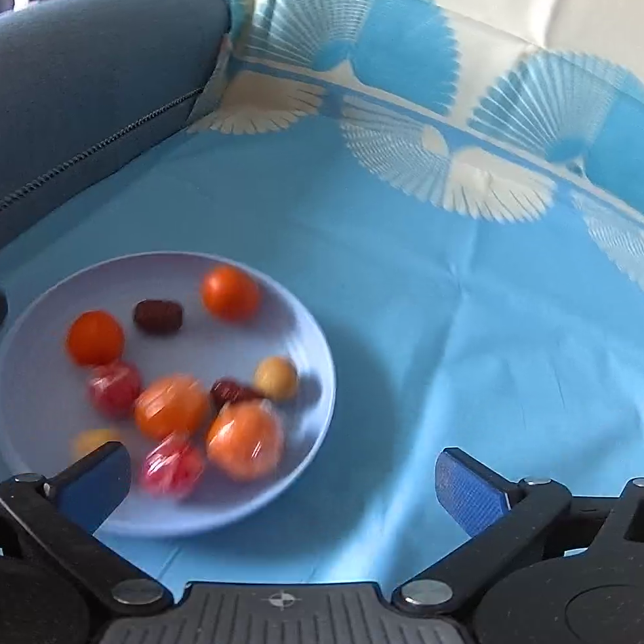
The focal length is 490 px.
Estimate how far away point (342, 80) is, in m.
0.528
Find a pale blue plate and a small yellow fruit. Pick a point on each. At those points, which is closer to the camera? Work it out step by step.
Pale blue plate: pixel (39, 420), depth ≈ 24.5 cm
Small yellow fruit: pixel (275, 379), depth ≈ 27.3 cm
Depths: 24.5 < 27.3
Answer: pale blue plate
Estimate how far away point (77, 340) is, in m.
0.270
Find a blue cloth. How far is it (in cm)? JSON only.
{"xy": [517, 368], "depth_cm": 32.2}
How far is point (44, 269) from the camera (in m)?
0.325
